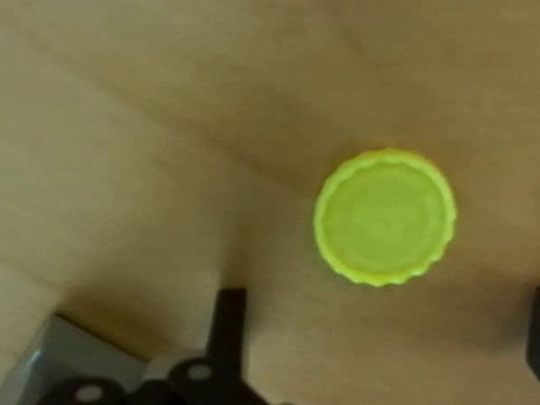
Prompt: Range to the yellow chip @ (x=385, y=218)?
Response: As far as I can tell, the yellow chip @ (x=385, y=218) is 14.9 centimeters from the camera.

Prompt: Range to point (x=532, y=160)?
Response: As far as I can tell, point (x=532, y=160) is 15.0 centimeters from the camera.

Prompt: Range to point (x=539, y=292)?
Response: As far as I can tell, point (x=539, y=292) is 15.6 centimeters from the camera.

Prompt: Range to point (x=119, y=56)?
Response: As far as I can tell, point (x=119, y=56) is 14.2 centimeters from the camera.

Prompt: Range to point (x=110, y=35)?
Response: As far as I can tell, point (x=110, y=35) is 14.0 centimeters from the camera.

